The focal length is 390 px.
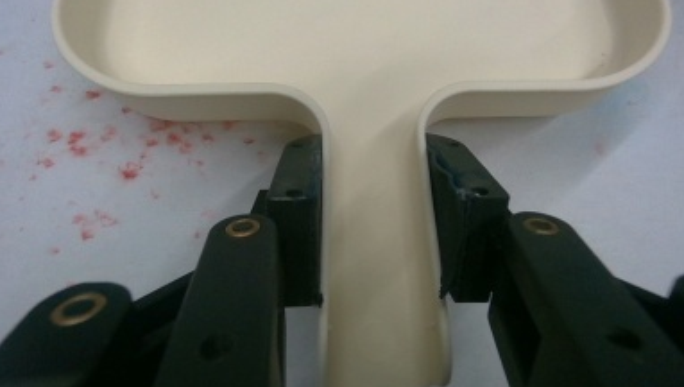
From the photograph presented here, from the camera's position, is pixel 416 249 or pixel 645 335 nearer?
pixel 645 335

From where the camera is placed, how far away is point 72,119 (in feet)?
0.412

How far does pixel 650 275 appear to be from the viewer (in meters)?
0.115

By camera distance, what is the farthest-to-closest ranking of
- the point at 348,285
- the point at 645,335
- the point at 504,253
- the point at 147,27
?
1. the point at 147,27
2. the point at 348,285
3. the point at 504,253
4. the point at 645,335

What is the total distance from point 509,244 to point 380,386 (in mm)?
50

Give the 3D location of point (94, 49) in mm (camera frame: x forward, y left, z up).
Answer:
(110, 70, 41)

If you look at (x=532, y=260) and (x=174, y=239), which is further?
(x=174, y=239)

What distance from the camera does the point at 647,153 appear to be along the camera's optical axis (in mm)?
125

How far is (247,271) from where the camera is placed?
2.46 inches

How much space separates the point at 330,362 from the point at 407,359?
20 millimetres

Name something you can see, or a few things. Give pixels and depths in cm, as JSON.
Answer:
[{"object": "narrow handle", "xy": [375, 248], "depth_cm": 10.1}]

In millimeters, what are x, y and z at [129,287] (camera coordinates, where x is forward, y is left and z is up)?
(112, 61, -27)

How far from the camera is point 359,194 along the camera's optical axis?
0.343 ft

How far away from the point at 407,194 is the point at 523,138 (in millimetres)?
51

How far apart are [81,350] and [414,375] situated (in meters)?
0.074

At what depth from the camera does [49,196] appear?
11.9cm

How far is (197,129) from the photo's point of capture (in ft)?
0.411

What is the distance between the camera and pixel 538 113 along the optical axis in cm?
10.8
